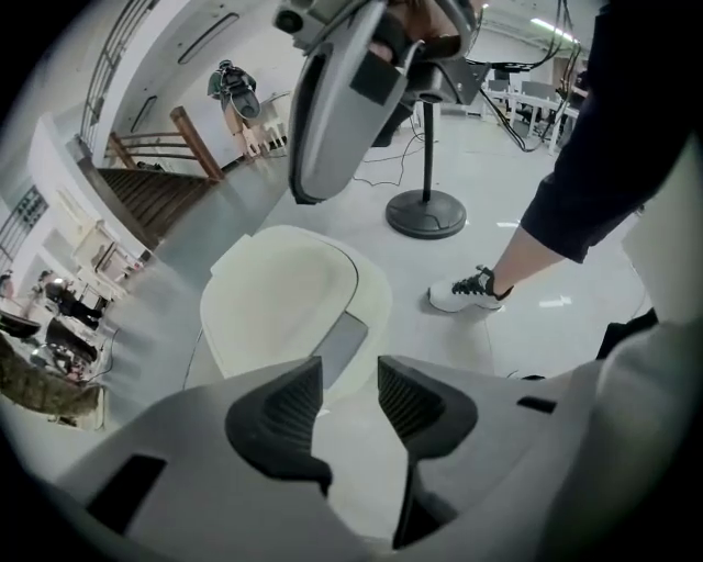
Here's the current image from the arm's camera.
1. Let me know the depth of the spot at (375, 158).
The spot at (375, 158) sits about 114.9 centimeters away.
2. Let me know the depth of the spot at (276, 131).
The spot at (276, 131) sits about 182.5 centimeters away.
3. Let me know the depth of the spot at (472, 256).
The spot at (472, 256) sits about 49.6 centimeters away.
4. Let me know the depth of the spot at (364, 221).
The spot at (364, 221) sits about 70.1 centimeters away.
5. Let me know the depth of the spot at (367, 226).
The spot at (367, 226) sits about 67.7 centimeters away.
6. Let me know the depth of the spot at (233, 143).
The spot at (233, 143) sits about 229.6 centimeters away.
